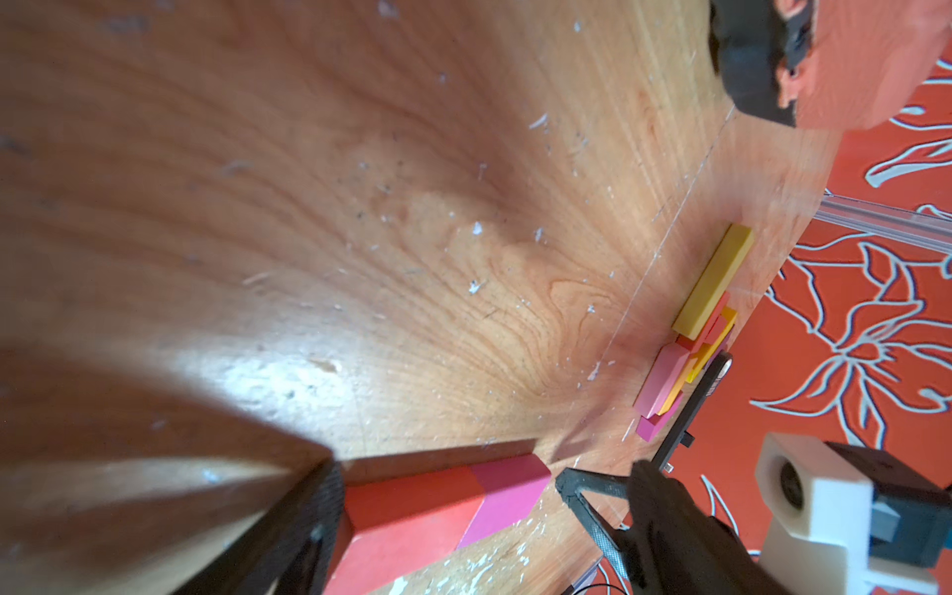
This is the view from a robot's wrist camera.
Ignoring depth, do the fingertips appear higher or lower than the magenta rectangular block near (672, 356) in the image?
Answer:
Lower
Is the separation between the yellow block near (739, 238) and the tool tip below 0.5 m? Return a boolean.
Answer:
True
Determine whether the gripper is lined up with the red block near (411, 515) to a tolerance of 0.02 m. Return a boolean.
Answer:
False
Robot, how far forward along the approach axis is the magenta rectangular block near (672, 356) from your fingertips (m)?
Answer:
0.157
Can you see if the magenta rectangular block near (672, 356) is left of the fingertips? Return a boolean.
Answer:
False
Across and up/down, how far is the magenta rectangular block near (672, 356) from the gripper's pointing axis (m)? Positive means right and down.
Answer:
(0.157, 0.082)
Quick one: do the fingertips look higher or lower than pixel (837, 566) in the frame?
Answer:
Higher
